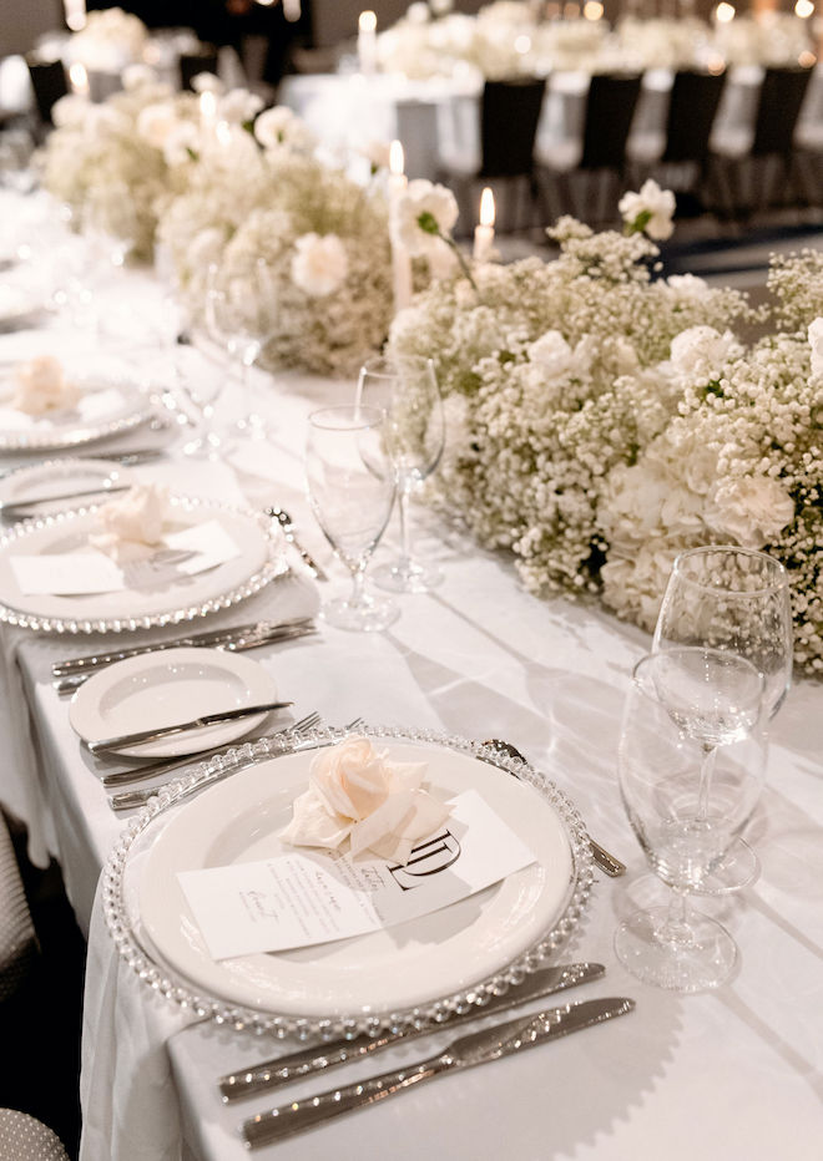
What distance is the tall candlestick at pixel <397, 244> from the camera at?
Options: 6 feet | 3 feet
Answer: 6 feet
Estimate the distance that separates the white flower arrangement at pixel <287, 243> and the spot at <378, 814>.
Options: 9 feet | 4 feet
Answer: 4 feet
What is the distance between the camera and the white flower arrangement at pixel <287, 243>?
Options: 3 feet | 7 feet
Answer: 7 feet
Of the spot at <811, 457> and the beaded glass charger plate at pixel <356, 963>, is the latter farther from the camera?
Options: Yes | No
Answer: No
The beaded glass charger plate at pixel <356, 963> and the tall candlestick at pixel <397, 244>: distance?
Options: 3 feet | 6 feet
Answer: 3 feet
